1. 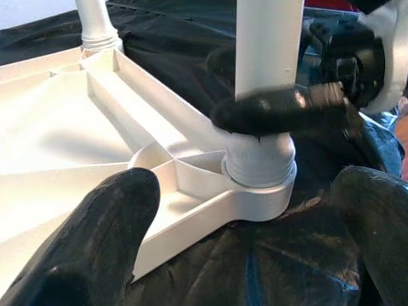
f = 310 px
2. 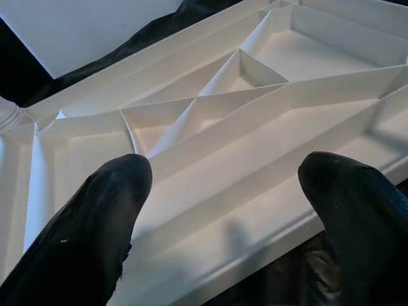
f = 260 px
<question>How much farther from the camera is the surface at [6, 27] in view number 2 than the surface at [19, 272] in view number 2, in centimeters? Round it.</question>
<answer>35 centimetres</answer>
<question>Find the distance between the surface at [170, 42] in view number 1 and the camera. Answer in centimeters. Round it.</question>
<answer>46 centimetres</answer>
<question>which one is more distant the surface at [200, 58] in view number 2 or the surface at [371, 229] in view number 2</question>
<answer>the surface at [200, 58] in view number 2</answer>
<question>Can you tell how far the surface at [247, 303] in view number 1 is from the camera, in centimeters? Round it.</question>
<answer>19 centimetres</answer>
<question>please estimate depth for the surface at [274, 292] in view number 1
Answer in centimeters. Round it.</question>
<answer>19 centimetres</answer>
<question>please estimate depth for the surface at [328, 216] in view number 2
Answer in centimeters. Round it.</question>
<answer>9 centimetres</answer>
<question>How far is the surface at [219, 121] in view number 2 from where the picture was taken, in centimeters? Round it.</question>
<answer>21 centimetres</answer>
